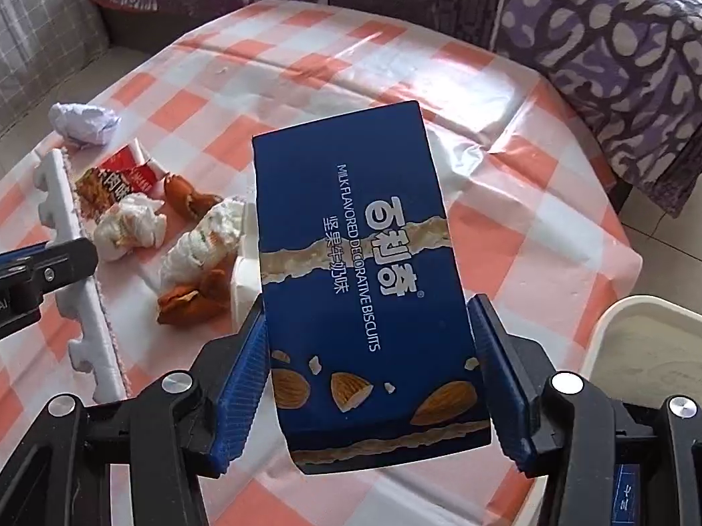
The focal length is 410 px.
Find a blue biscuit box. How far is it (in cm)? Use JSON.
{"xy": [376, 379], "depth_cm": 9.8}
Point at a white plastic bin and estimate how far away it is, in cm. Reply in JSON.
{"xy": [651, 349], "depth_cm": 24.8}
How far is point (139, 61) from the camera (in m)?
1.08
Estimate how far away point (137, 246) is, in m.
0.28
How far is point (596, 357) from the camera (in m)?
0.21
